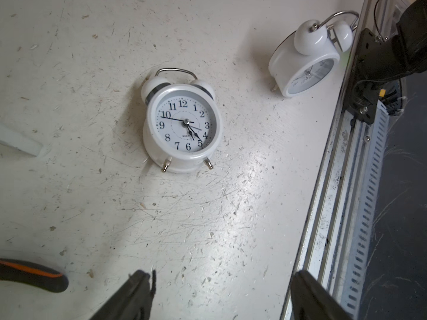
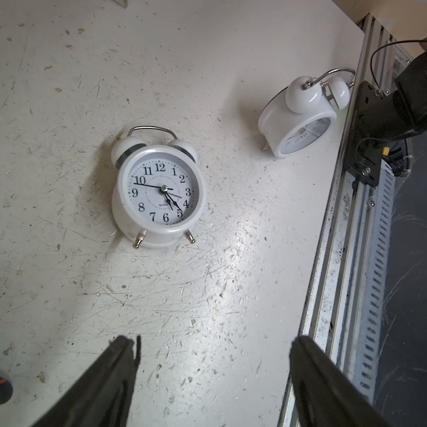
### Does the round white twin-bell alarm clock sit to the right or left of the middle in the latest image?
right

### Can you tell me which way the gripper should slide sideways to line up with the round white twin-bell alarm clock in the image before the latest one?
right

